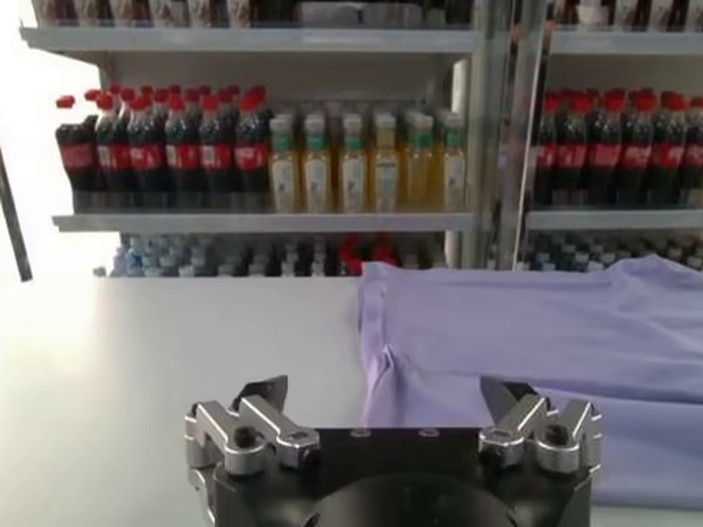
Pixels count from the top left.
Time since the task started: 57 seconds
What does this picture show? It shows a robot gripper over a pale surface with a purple cloth on it, in front of shelves full of bottled drinks.
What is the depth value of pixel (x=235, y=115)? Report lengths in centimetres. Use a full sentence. The estimated depth of pixel (x=235, y=115) from the camera is 97.3 cm.
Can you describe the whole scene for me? A black and silver gripper points across a pale flat surface, with a light purple cloth spread over the right side. Behind it are shelves stocked with rows of bottles, including dark ones with red caps and labels and some holding a yellowish liquid.
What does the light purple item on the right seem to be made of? Soft fabric
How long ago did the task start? The task started 57 seconds ago.
